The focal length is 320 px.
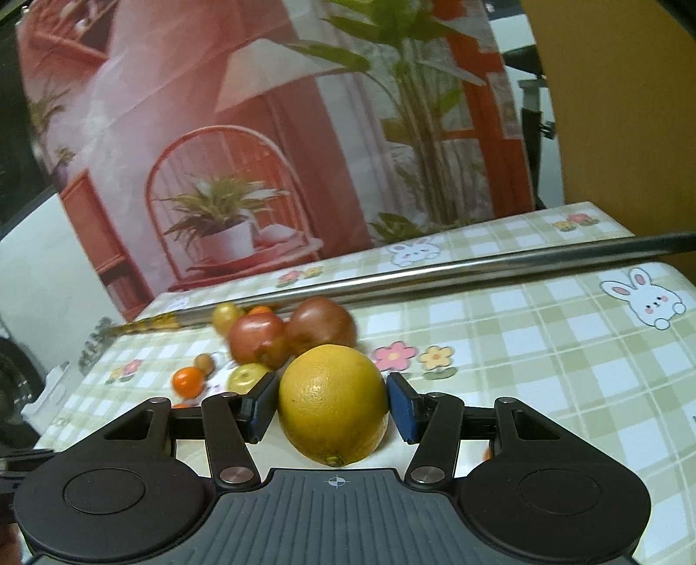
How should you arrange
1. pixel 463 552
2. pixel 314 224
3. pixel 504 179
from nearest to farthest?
pixel 463 552, pixel 504 179, pixel 314 224

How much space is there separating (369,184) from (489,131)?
0.935ft

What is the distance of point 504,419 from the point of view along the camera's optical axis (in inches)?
2.95

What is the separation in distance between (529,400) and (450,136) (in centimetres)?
55.7

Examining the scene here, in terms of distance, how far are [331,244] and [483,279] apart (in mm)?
468

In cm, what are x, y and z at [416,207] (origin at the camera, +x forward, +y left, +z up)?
(66.4, -18.0, 20.7)

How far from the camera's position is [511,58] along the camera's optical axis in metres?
0.58

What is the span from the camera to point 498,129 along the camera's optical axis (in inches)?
21.13

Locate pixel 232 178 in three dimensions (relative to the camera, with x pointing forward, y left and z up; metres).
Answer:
(0.672, 0.226, 0.283)

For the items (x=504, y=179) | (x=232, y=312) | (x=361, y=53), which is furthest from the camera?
(x=504, y=179)

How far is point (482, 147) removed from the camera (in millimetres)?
563

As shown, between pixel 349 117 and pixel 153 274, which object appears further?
pixel 153 274

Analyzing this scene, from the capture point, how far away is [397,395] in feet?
0.40

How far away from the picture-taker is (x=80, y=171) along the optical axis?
2.178 ft

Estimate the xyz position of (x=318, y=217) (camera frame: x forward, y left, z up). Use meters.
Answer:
(0.712, 0.033, 0.193)

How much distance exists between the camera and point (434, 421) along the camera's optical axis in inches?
3.13

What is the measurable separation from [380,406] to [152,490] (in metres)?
0.10

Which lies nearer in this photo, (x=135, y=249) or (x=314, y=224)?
(x=314, y=224)

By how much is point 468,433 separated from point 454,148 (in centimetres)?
64.1

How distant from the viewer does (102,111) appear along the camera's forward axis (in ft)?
1.88

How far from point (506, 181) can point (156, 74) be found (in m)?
0.83

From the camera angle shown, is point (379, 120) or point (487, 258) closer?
point (487, 258)

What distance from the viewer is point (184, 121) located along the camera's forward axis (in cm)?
59.8
